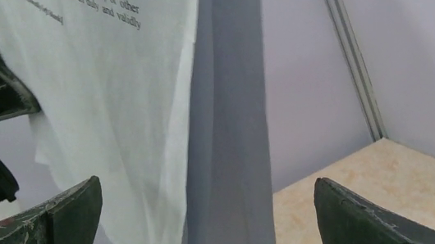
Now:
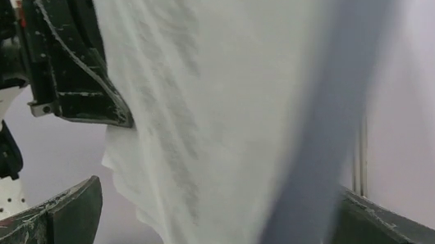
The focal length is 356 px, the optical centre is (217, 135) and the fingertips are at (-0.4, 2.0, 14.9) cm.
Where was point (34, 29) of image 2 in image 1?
out of view
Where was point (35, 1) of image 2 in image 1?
out of view
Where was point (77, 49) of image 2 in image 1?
out of view
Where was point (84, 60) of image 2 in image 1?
out of view
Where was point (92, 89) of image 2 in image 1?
out of view
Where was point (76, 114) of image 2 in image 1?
out of view
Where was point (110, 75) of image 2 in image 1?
[7, 63]
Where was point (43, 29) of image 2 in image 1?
out of view
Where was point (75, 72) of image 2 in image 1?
out of view
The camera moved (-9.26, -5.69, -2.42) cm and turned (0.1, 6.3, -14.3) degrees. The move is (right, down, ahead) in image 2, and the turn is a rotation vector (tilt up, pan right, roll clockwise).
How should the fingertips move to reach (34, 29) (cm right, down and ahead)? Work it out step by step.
In image 1: out of view, so can't triangulate
Estimated depth ≈ 27.6 cm
Right of the camera ≈ -14.3 cm
Down from the camera ≈ -8.4 cm
Offset = (right, down, depth) − fingertips = (-14.3, -8.4, 27.6) − (-0.4, 2.0, 14.9) = (-13.9, -10.4, 12.7) cm
Would the fingertips close on that exact spot? no
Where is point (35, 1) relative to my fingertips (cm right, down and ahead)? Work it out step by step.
In image 1: out of view, so can't triangulate
Estimated depth ≈ 27.1 cm
Right of the camera ≈ -14.0 cm
Down from the camera ≈ -10.4 cm
Offset = (right, down, depth) − fingertips = (-14.0, -10.4, 27.1) − (-0.4, 2.0, 14.9) = (-13.6, -12.4, 12.2) cm
Would the fingertips close on that exact spot? no
